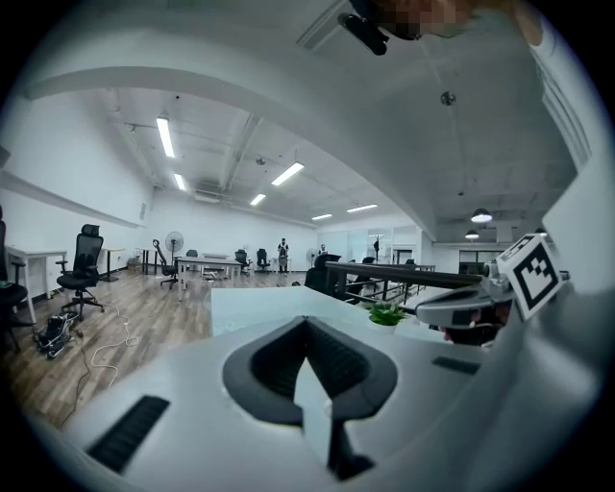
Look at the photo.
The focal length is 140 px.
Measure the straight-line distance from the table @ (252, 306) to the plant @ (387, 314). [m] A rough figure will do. Roughly 0.6 metres.
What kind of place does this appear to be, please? It appears to be a spacious, sparsely furnished office.
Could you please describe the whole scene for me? This is a wide fisheye view of a bright, open room with white walls, long ceiling lights, and several desks and dark chairs. In the foreground there is a pale gripper with black pads, and a cube with a black and white square marker is on the right. A small green plant sits near the middle, and cables lie on the floor at the left.
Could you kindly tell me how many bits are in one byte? Eight bits.
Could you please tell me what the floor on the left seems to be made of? It seems to be made of wood or wood-look planks.
